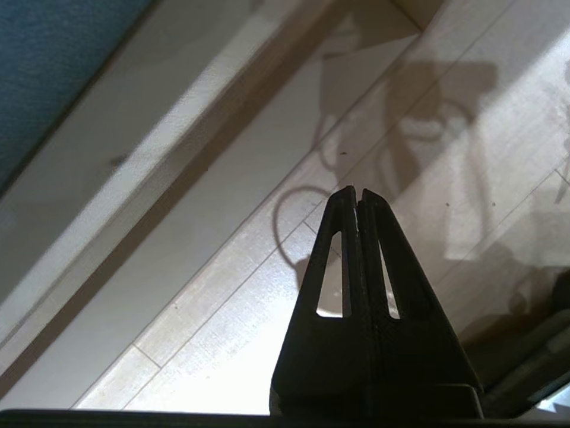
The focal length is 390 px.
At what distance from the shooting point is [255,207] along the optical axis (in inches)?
18.40

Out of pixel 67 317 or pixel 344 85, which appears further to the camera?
pixel 67 317

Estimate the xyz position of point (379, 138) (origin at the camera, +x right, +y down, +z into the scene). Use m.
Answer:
(0.128, -0.102, 0.511)

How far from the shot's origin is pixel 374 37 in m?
0.422

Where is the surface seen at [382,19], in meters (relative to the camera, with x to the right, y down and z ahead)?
(0.107, -0.215, 0.418)

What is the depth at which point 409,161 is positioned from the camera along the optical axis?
51.1cm

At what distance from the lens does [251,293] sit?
561 mm

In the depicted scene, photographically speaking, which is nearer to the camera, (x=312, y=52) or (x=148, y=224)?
(x=312, y=52)

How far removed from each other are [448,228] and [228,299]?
1.074 feet

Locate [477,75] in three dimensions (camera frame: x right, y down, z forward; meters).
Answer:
(0.252, -0.182, 0.483)

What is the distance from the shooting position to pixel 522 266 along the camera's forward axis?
0.510 meters

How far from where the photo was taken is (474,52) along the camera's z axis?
0.480m

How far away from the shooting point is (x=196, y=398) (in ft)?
1.943

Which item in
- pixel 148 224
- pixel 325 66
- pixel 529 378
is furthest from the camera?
pixel 148 224

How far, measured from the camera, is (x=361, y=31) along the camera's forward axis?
42.2cm

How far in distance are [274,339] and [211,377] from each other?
113 millimetres

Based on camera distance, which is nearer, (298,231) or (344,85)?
(344,85)

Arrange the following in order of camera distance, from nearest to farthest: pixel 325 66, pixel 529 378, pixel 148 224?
pixel 529 378
pixel 325 66
pixel 148 224

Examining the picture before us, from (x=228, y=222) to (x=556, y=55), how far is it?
0.470m

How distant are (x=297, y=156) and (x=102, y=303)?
309 mm

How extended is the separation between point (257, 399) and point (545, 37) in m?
0.641

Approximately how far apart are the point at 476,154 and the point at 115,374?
0.611 meters

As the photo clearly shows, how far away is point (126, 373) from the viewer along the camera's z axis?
0.598 meters
